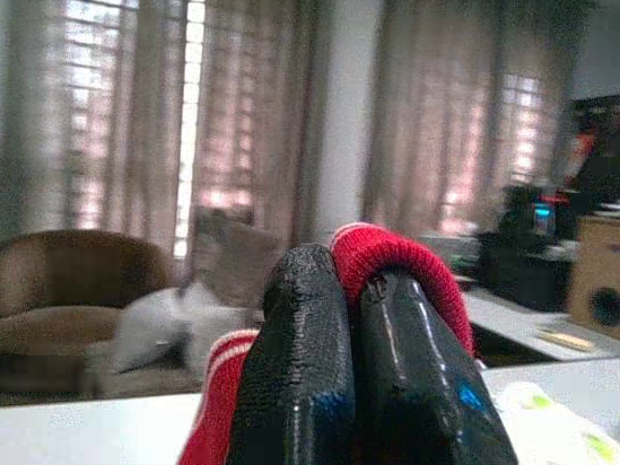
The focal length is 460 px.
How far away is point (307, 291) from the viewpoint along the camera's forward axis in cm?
7.3

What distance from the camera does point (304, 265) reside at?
0.264ft

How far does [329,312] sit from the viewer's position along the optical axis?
70mm

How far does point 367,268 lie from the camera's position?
3.15 inches

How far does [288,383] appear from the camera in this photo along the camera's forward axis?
0.06m

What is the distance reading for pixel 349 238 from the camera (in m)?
0.09

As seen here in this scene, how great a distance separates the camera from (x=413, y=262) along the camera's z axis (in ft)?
0.27

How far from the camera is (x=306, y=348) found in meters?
0.06
